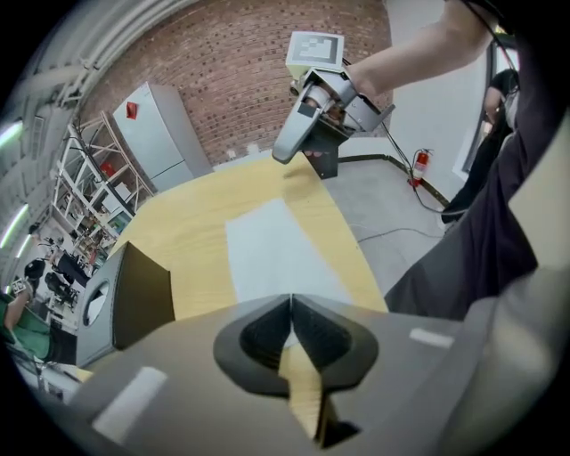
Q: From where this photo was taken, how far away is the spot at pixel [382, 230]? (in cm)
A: The spot at pixel [382, 230] sits about 103.0 cm away.
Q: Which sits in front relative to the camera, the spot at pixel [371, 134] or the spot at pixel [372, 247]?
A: The spot at pixel [372, 247] is the nearer one.
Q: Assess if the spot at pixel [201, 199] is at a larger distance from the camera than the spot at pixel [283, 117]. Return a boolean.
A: false
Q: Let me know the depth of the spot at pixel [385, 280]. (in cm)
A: 81.6 cm from the camera.
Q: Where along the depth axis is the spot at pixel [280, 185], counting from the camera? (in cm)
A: Roughly 23.2 cm from the viewpoint.
